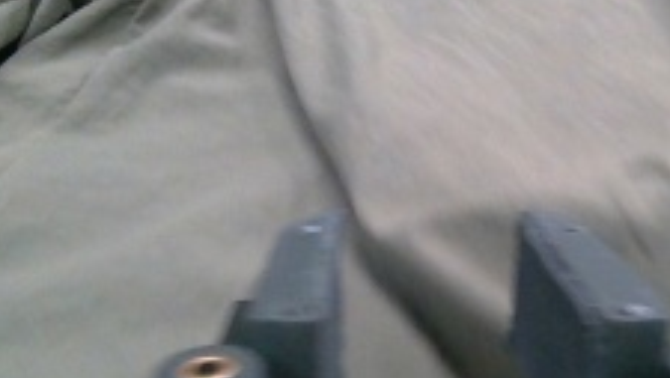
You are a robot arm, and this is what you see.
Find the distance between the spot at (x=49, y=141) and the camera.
Around 0.237m.
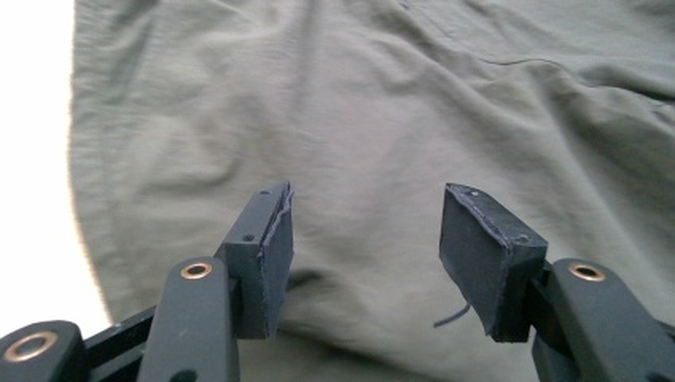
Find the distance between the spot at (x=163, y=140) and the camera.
Around 0.173m.
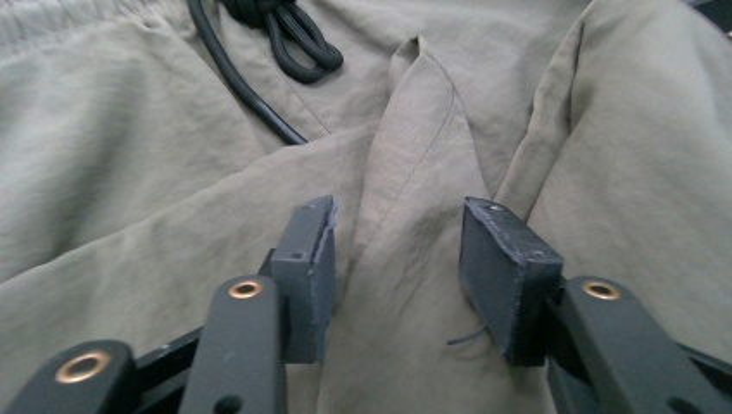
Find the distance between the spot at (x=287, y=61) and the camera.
Around 0.155m.
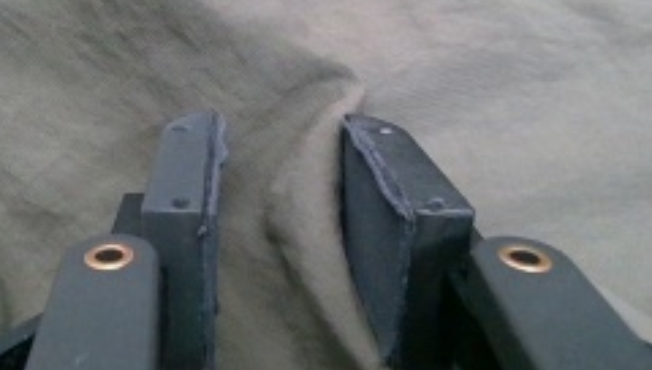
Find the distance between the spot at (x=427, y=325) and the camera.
Around 0.085m.
